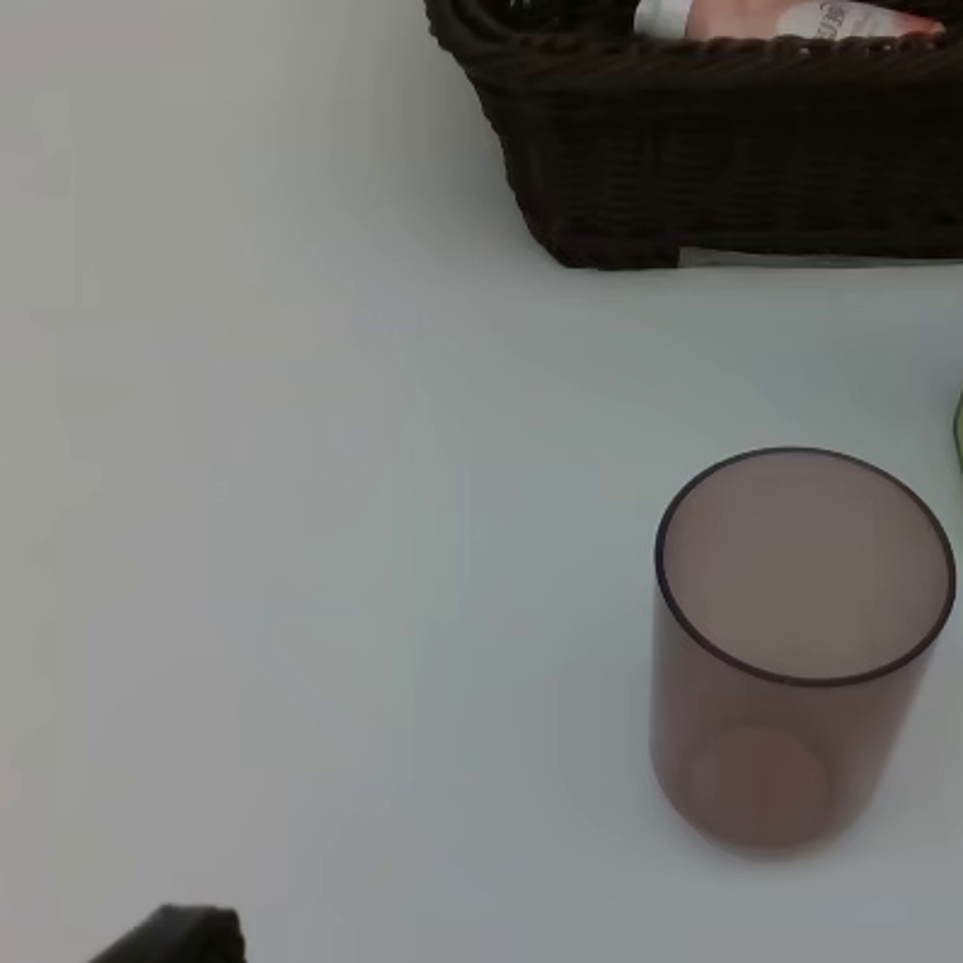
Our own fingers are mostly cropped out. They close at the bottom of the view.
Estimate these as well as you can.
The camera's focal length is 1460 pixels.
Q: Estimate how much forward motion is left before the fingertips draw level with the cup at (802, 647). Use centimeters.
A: roughly 26.1 centimeters
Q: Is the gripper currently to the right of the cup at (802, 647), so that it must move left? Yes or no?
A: no
